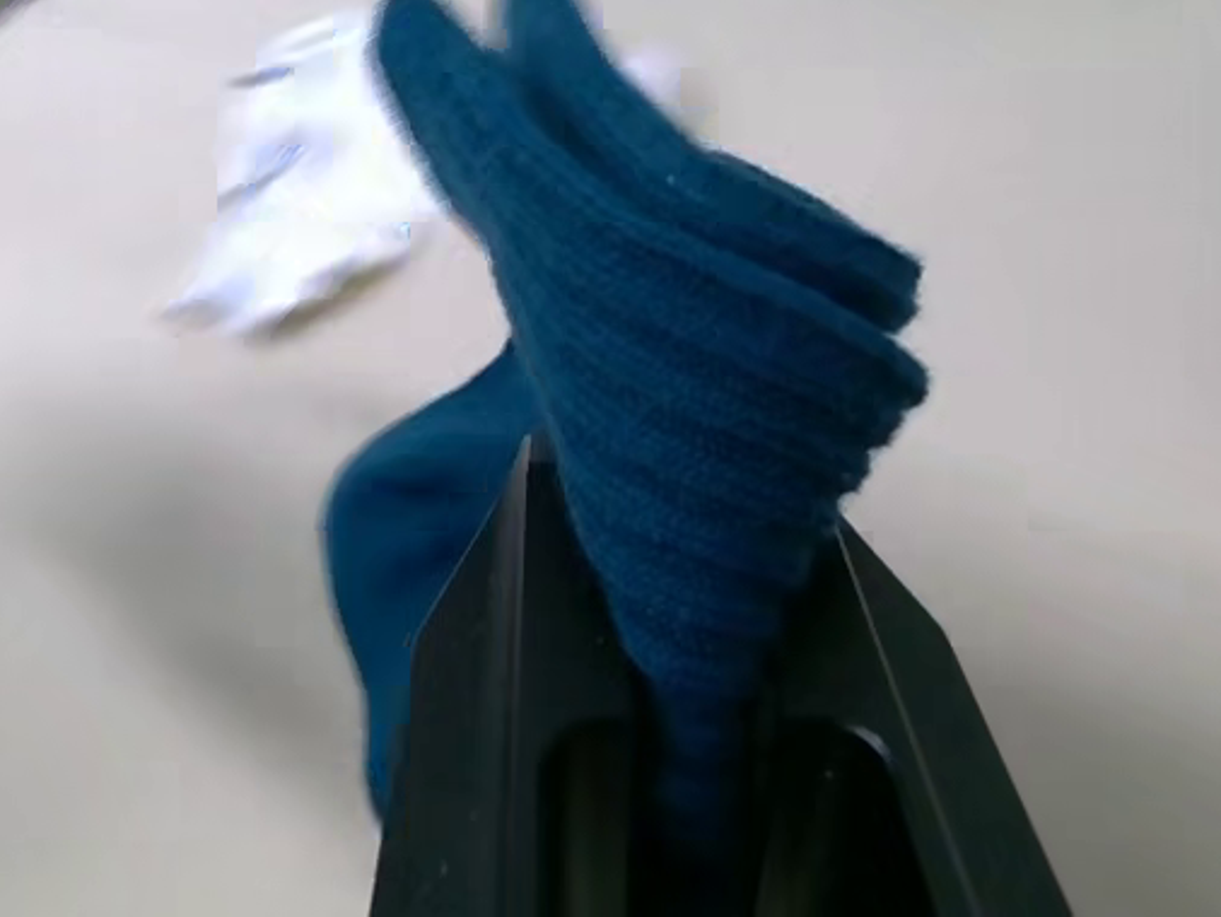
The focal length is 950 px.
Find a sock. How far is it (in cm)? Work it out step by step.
Location: (717, 368)
Opposite edges: (555, 453), (888, 337)
Apparent size = sqrt((888 - 555)^2 + (453 - 337)^2) = 353 px
Real size: about 2.3 cm
Depth = focal length * real size / apparent size = 950 * 2.3 / 353 = 6.2 cm
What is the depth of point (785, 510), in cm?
6.0
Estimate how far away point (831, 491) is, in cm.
6.2
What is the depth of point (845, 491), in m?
0.063
